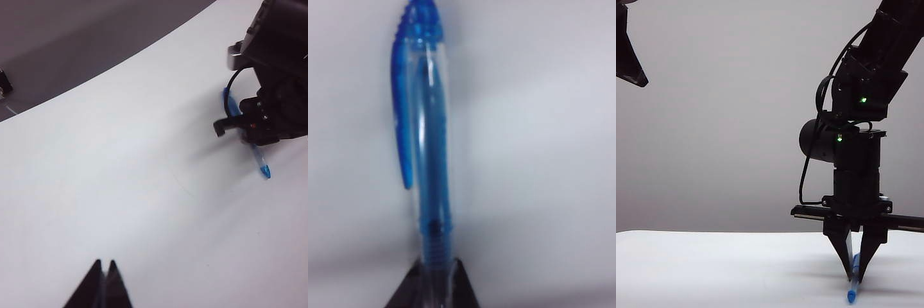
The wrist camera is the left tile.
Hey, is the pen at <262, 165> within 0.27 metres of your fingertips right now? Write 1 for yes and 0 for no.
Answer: 0
